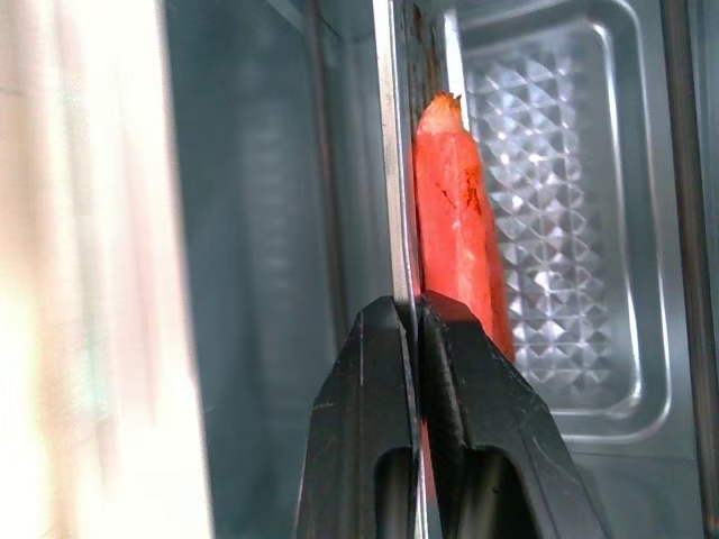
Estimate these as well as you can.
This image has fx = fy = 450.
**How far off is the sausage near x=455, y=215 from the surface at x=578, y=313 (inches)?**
Straight line: 8.3 inches.

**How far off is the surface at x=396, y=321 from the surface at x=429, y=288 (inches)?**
Straight line: 0.8 inches.

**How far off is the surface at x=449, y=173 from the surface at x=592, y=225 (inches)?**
Straight line: 8.2 inches.

